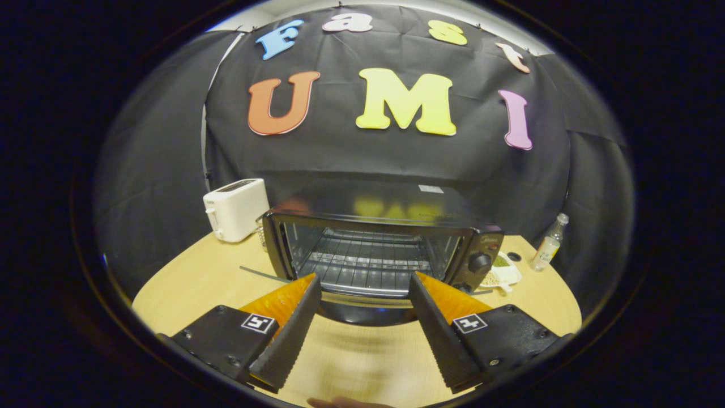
depth gap the toaster oven @ <374, 249> vs the point at <278, 228>: 0.168 meters.
the point at <461, 271> camera range: 0.221 meters.
nearer the camera, the point at <355, 289> or the point at <268, 191>: The point at <355, 289>.
the point at <476, 283> range from camera: 0.228 meters.
